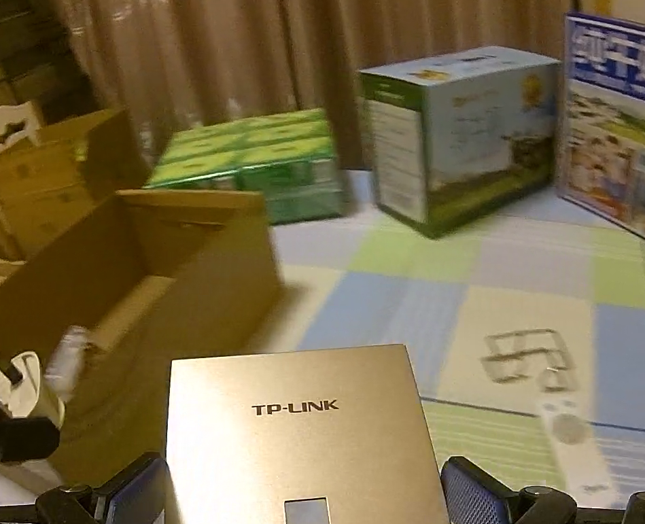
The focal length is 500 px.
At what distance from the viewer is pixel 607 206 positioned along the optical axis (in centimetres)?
63.2

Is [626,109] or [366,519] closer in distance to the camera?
[366,519]

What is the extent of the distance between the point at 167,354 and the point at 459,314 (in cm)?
29.6

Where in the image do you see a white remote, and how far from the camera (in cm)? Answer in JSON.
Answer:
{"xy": [576, 446], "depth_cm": 34.7}

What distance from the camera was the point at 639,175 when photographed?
0.57m

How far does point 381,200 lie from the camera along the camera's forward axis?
710 millimetres

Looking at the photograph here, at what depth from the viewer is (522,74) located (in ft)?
2.01

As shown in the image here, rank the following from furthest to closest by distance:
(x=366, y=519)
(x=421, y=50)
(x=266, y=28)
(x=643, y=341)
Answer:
(x=266, y=28) → (x=421, y=50) → (x=643, y=341) → (x=366, y=519)

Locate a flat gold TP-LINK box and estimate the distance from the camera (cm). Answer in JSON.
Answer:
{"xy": [300, 463], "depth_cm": 13.3}

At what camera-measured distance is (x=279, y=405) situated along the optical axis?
0.480 ft

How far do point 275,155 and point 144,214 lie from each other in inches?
7.87

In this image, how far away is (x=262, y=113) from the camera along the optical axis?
178.0cm

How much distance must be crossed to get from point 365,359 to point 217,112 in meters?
1.83

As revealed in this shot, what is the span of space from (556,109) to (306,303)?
0.48 m

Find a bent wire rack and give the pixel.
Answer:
(528, 354)

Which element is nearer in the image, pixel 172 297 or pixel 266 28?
pixel 172 297

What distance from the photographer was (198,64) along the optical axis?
68.45 inches

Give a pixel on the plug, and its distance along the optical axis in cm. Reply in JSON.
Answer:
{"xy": [18, 395], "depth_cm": 19.4}

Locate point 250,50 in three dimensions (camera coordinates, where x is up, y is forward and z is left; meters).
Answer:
(0.736, 1.644, 0.238)

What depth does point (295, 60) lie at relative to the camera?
154.4 centimetres

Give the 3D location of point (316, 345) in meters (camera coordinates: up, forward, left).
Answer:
(-0.084, 0.509, 0.006)
